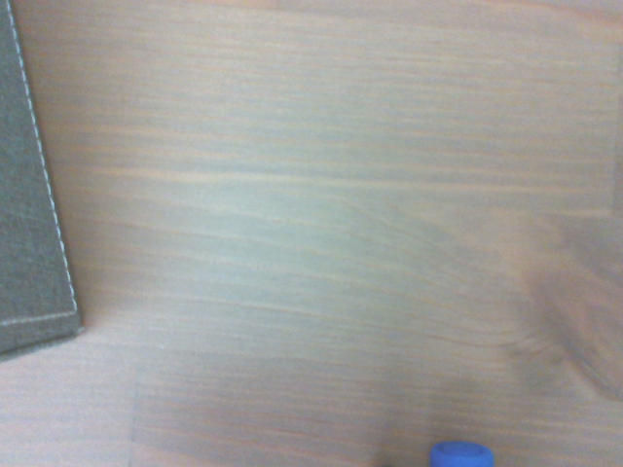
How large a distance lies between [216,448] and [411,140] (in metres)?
0.095

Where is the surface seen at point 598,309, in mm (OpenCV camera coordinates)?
(76, 22, 158)

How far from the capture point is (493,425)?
0.155 metres

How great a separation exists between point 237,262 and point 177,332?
0.077 feet

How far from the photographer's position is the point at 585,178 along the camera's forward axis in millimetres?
159

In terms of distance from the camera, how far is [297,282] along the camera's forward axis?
15.5cm

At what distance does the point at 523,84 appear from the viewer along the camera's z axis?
16.0 centimetres

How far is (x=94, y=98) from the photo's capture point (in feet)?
0.511

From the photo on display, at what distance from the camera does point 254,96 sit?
0.157m

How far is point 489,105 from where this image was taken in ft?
0.523

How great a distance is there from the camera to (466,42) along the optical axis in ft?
0.525

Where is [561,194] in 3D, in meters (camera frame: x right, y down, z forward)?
(0.066, -0.009, 0.159)

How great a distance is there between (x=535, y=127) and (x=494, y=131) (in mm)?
11

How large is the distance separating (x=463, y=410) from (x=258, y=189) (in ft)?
0.259

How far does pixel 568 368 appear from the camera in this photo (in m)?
0.157

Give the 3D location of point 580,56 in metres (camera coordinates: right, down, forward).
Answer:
(0.072, -0.046, 0.161)

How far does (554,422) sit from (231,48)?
130 mm

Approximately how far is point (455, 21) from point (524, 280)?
72 mm
